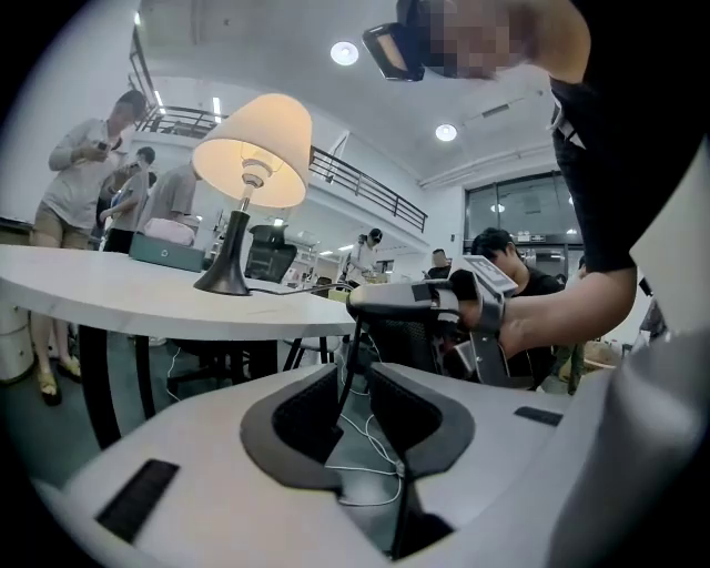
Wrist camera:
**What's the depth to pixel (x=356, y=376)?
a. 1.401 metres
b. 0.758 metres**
a

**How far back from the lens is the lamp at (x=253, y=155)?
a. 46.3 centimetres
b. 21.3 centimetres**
b

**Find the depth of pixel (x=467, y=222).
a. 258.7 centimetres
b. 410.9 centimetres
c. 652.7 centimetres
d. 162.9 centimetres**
b

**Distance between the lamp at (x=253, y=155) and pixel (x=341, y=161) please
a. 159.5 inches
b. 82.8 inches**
a

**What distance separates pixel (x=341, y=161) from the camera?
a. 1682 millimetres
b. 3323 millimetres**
b

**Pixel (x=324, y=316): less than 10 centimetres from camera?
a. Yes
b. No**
b

